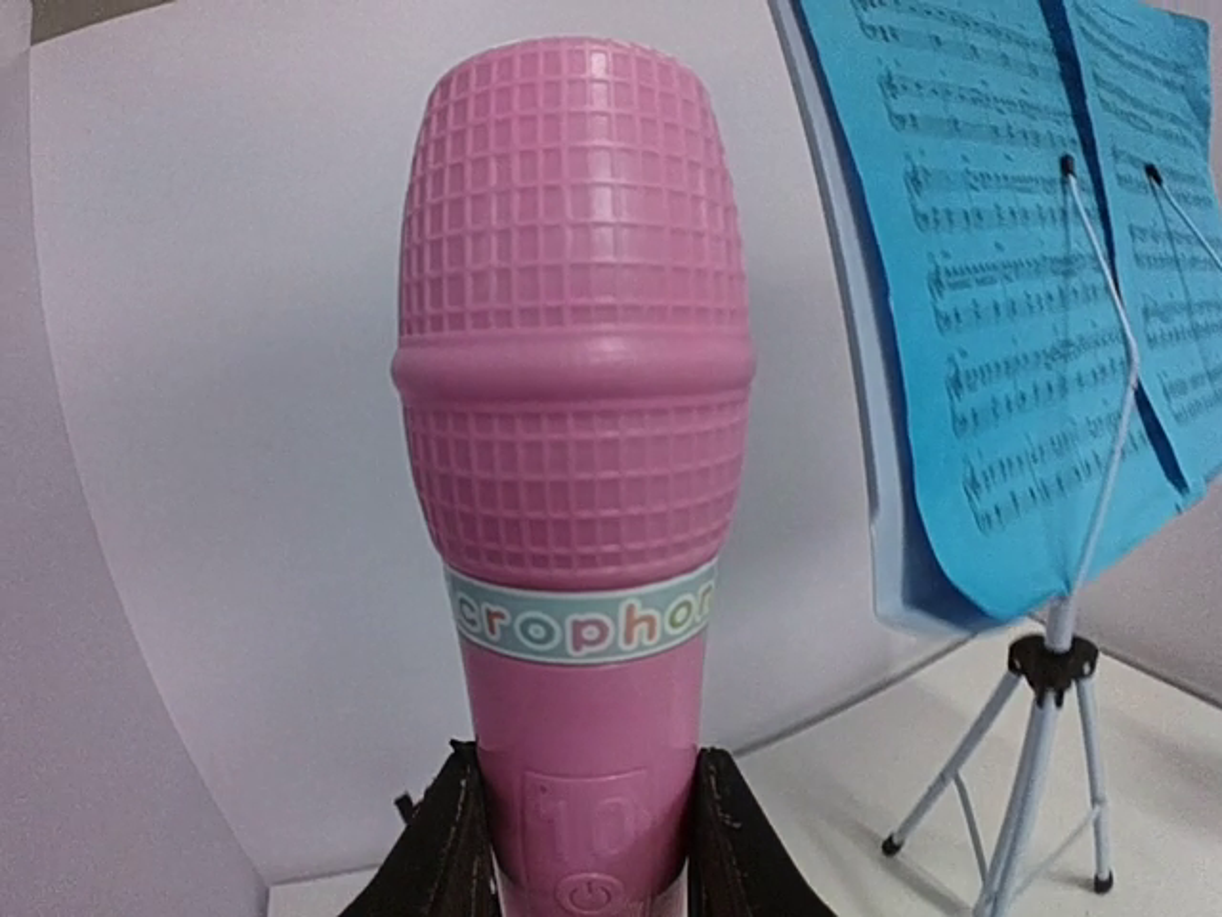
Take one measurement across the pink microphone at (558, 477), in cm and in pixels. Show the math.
Physical size ≈ 4.0 cm
Edge pixels: (413, 477), (739, 477)
Size in pixels = 739 - 413 = 326 px
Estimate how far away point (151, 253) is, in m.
0.451
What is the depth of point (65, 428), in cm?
44.5
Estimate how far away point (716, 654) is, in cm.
70.6
